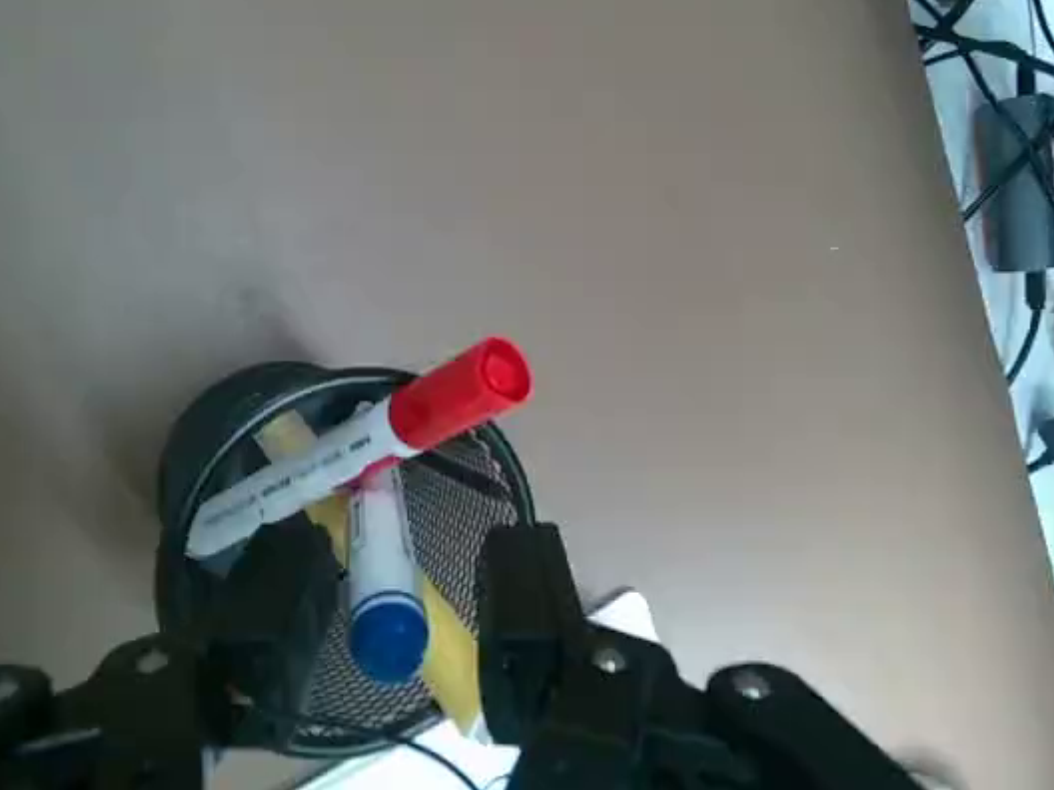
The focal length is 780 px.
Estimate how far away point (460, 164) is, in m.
0.292
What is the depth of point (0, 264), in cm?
23.0
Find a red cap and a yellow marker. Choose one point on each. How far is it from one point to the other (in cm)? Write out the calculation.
Red cap: pixel (480, 384), depth ≈ 15.2 cm
Yellow marker: pixel (448, 671), depth ≈ 17.4 cm
Offset in the image plane ≈ 6.7 cm
Depth offset = 17.4 − 15.2 = 2.2 cm
Straight-line distance = √(offset in the image plane² + depth offset²) = √(6.7² + 2.2²) = 7.1 cm
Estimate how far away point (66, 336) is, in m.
0.237
